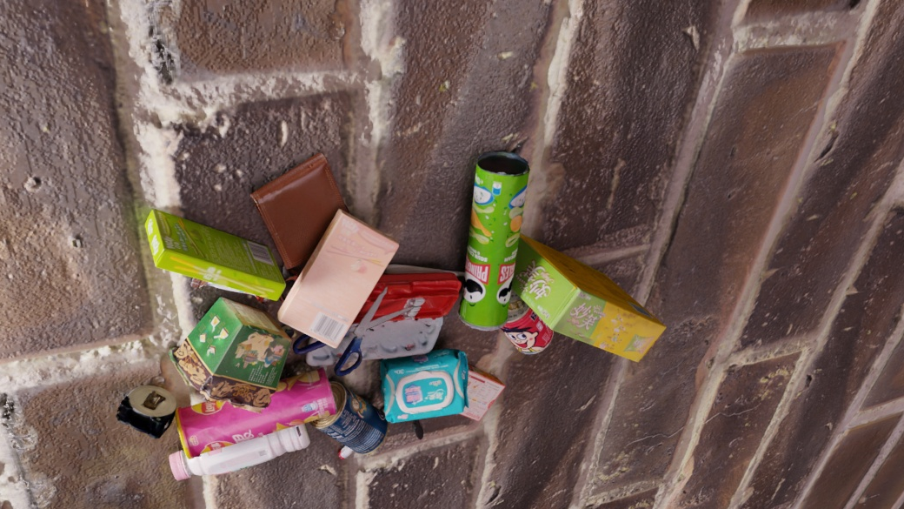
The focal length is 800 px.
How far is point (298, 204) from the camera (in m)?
0.95
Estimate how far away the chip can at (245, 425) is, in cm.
109.6
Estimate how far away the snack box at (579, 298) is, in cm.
115.0
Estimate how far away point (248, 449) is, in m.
1.12
